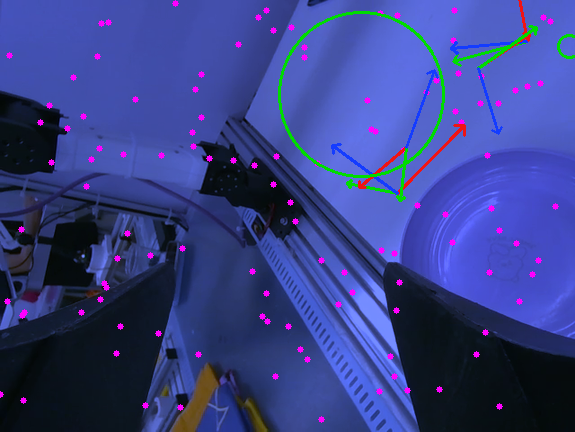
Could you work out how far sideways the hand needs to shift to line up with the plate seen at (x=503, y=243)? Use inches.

Roughly 8.2 inches to the right.

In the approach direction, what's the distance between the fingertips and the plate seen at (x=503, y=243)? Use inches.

Something like 4.4 inches.

